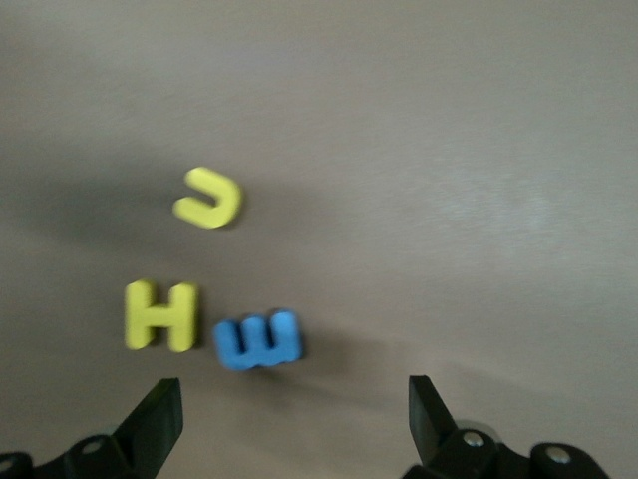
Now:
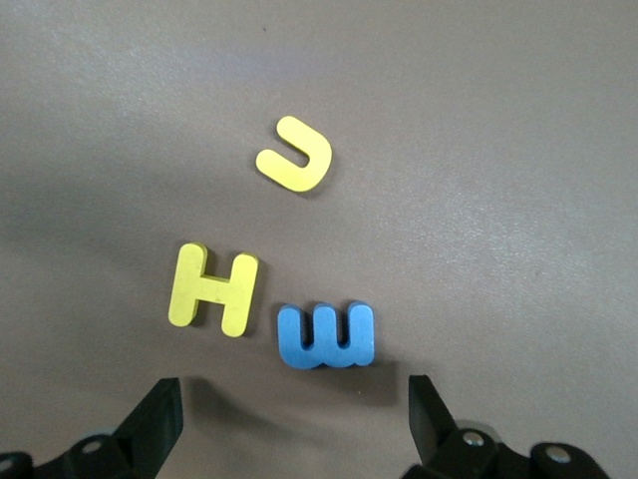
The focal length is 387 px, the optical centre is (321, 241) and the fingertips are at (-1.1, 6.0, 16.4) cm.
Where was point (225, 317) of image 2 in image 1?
[174, 337]
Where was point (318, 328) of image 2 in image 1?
[248, 337]
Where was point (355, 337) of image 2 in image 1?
[281, 339]
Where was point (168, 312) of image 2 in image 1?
[126, 340]
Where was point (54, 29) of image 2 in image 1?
out of view
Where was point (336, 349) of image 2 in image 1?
[266, 351]
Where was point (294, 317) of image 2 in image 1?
[227, 330]
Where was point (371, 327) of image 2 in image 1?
[295, 329]
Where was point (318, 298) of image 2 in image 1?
[250, 309]
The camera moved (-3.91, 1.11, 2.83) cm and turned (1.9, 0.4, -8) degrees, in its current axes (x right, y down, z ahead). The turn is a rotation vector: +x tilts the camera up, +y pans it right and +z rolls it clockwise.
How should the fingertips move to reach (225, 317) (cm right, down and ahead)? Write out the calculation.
Match in image 1: (174, 337)
Lens distortion: small
Corrected for the turn = (174, 337) rotated by (-1.9, -0.4, 8) degrees = (157, 329)
Shift in x = 157 - 225 = -68 px
Pixels from centre = 157 - 321 = -164 px
Depth = (focal length × move right - pixels from centre × move ahead) / shift = (387 × (-3.91) - (-164) × 2.83) / (-68) = (-1513.17 - (-464.12)) / (-68) = -1049.05 / (-68) = 15.4 cm
Right of the camera = (x - centre x) × depth / focal length = (225 - 321) × 15.4 / 387 = -3.8 cm
Down from the camera = (y - centre y) × depth / focal length = (317 - 241) × 15.4 / 387 = 3.0 cm
From the fingertips = (right, down, depth) - fingertips = (-3.8, 3.0, 15.4) - (-1.1, 6.0, 16.4) = (-2.7, -3.0, -1.0) cm
Between the fingers? no
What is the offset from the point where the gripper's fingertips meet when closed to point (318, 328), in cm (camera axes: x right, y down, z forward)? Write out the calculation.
Match in image 1: (248, 337)
Lens distortion: small
Corrected for the turn = (248, 337) rotated by (-1.9, -0.4, 8) degrees = (231, 339)
Shift in x = 231 - 318 = -87 px
Pixels from centre = 231 - 321 = -90 px
Depth = (focal length × move right - pixels from centre × move ahead) / shift = (387 × (-3.91) - (-90) × 2.83) / (-87) = (-1513.17 - (-254.7)) / (-87) = -1258.47 / (-87) = 14.5 cm
Right of the camera = (x - centre x) × depth / focal length = (318 - 321) × 14.5 / 387 = -0.1 cm
Down from the camera = (y - centre y) × depth / focal length = (328 - 241) × 14.5 / 387 = 3.3 cm
From the fingertips = (right, down, depth) - fingertips = (-0.1, 3.3, 14.5) - (-1.1, 6.0, 16.4) = (1.0, -2.7, -1.9) cm
Between the fingers? no
